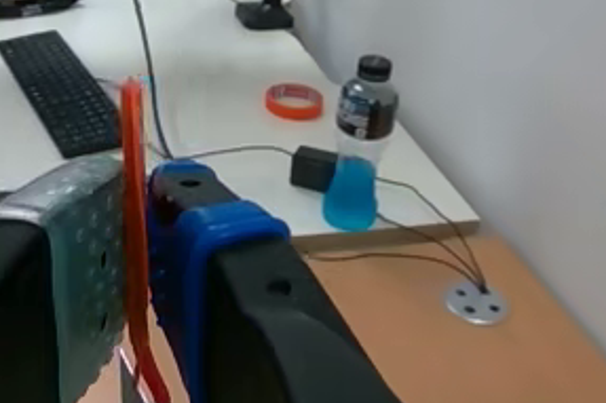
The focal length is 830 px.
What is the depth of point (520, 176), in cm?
101.6
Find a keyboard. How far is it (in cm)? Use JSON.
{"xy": [68, 102], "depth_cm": 122.7}
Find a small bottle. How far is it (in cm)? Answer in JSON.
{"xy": [368, 102], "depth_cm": 94.0}
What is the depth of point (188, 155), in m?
1.152
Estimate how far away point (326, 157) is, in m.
1.082
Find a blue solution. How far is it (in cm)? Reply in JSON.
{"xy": [349, 199], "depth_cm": 102.9}
